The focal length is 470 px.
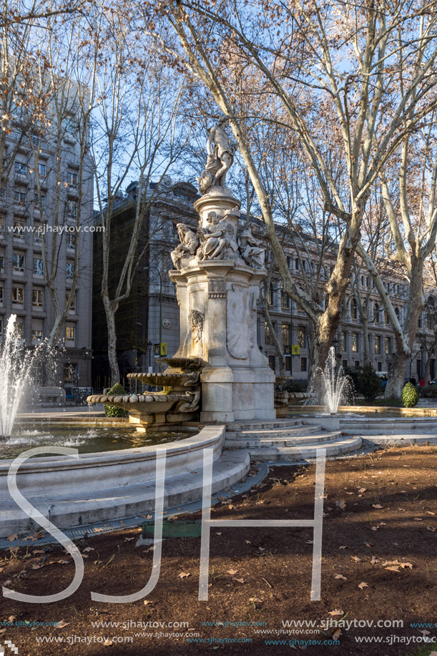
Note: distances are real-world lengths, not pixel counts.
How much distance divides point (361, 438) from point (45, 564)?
24.3ft

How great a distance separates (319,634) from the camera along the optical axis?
2.74 metres

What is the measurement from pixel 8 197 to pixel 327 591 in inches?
1396

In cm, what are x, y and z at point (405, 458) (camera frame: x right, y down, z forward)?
(319, 223, 796)

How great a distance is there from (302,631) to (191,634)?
66 centimetres

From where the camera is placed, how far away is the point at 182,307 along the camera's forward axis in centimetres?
1109

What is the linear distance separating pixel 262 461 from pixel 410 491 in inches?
98.8

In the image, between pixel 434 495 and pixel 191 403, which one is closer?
pixel 434 495

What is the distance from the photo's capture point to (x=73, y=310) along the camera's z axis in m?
37.0

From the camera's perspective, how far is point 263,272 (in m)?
10.6

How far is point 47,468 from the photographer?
467 cm

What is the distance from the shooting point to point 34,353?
1268 inches

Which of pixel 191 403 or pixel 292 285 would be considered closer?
pixel 191 403

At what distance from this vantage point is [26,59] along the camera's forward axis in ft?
35.0

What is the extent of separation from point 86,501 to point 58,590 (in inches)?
53.5

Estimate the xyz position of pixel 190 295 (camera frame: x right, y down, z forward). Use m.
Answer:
(-0.64, -0.73, 10.66)

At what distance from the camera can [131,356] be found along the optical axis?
38625 mm

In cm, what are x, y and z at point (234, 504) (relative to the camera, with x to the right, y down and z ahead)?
(18, 198, 524)

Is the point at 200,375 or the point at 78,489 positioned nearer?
the point at 78,489

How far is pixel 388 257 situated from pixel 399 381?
6.01 meters

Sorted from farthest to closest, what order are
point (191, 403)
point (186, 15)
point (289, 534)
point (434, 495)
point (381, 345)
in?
1. point (381, 345)
2. point (186, 15)
3. point (191, 403)
4. point (434, 495)
5. point (289, 534)

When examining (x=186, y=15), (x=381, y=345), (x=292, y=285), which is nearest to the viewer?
(x=186, y=15)

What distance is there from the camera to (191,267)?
10406mm
